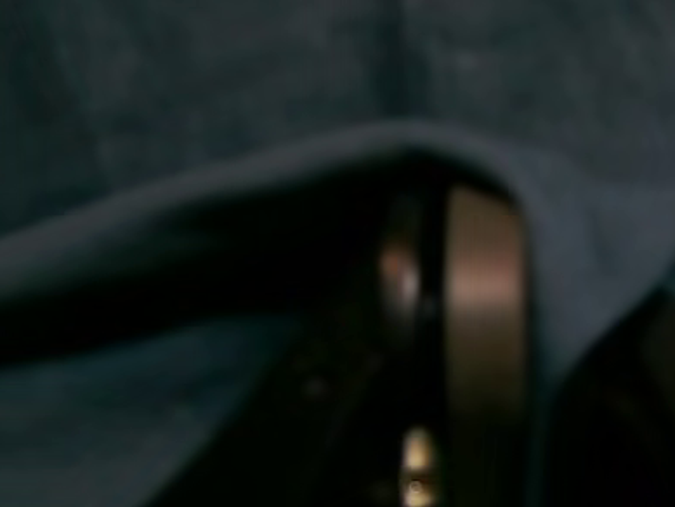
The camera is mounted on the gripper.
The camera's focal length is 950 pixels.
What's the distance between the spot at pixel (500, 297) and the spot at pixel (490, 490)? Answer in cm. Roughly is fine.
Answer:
approx. 2 cm
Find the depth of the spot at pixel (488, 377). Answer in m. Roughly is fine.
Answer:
approx. 0.09 m
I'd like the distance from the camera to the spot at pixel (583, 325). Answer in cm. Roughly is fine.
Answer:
approx. 9 cm
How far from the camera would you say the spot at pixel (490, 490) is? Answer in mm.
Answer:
approx. 91 mm
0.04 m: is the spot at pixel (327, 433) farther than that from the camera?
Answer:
yep
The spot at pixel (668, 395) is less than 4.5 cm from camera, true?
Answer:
nope
